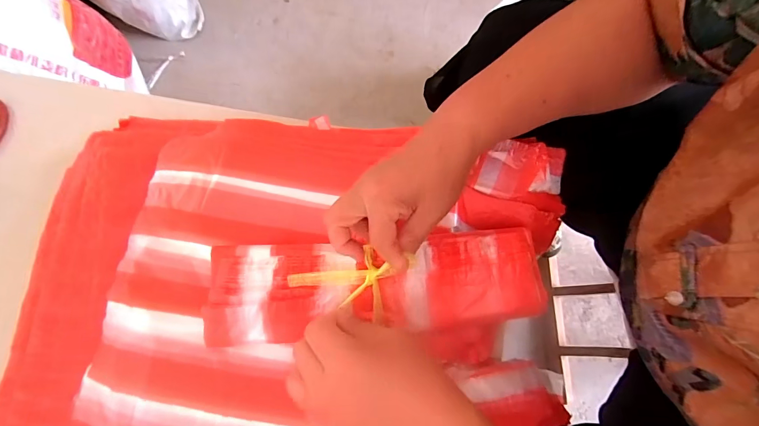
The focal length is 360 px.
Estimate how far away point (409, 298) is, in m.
0.317
